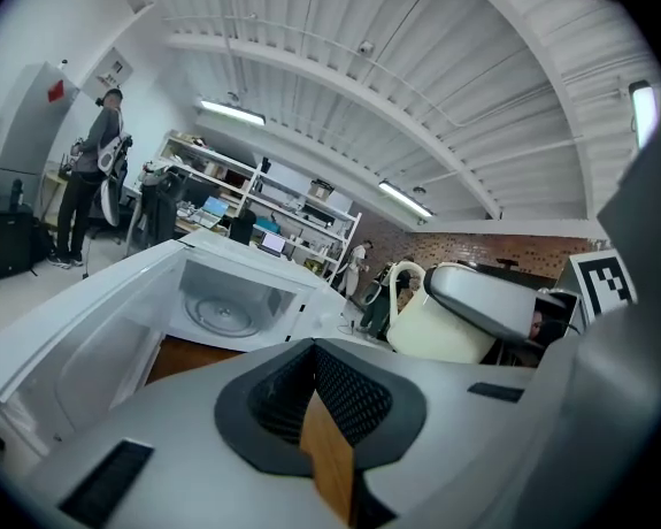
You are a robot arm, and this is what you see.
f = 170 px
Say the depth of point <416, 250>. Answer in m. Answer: around 3.89 m
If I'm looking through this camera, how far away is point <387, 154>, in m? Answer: around 2.45 m
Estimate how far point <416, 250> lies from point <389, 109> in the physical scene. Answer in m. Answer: around 3.11 m
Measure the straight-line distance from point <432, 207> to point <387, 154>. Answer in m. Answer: around 1.79 m
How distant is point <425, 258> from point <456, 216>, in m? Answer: around 1.09 m
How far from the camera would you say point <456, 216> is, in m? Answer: around 3.12 m
